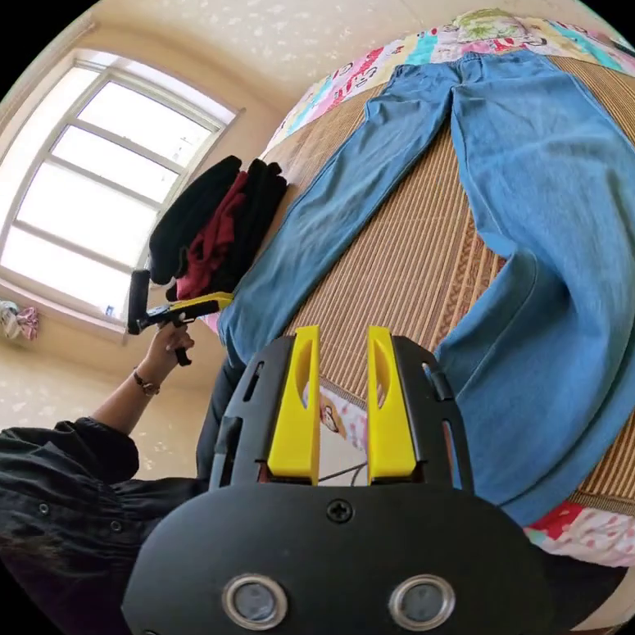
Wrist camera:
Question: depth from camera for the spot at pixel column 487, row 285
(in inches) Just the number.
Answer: 6.2

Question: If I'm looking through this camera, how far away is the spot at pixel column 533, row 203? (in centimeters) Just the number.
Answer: 12.8

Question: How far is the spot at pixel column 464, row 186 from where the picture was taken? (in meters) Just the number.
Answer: 0.194

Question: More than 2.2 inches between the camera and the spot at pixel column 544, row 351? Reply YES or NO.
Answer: YES.

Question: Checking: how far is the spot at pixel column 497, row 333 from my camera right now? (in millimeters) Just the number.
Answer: 128

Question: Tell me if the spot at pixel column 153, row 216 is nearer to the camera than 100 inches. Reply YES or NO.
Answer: YES.

